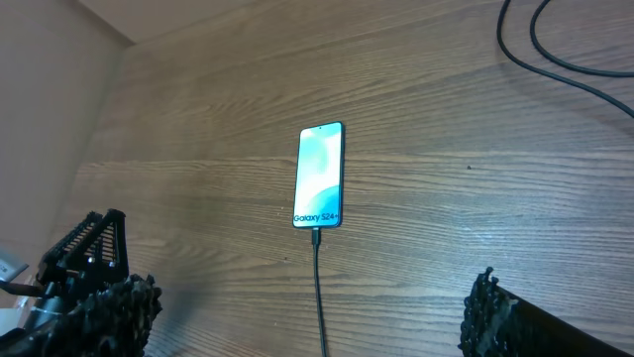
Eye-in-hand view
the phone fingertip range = 39.5cm
